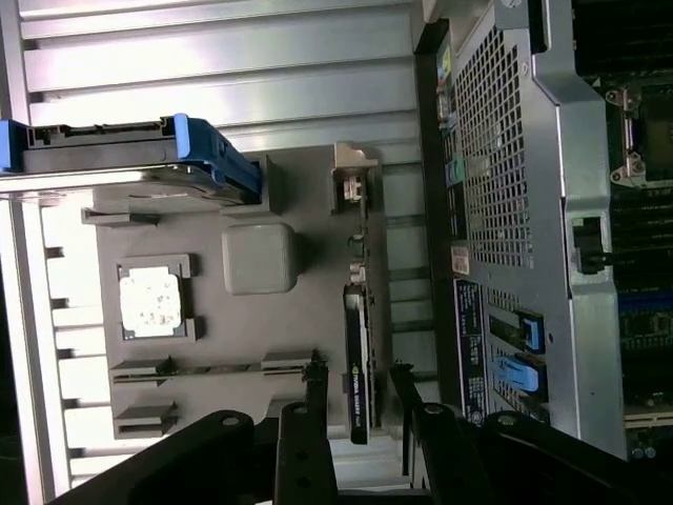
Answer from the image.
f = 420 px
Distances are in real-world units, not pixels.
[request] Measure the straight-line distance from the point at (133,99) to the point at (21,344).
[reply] Around 8.2 inches, point to point.
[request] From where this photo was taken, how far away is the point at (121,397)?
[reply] 12.4 inches from the camera.
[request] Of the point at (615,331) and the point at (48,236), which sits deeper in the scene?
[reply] Farther: the point at (48,236)
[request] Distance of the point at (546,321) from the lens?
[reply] 6.3 inches.
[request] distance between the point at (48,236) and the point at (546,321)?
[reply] It's about 13.7 inches.
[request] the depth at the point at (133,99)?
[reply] 12.4 inches.
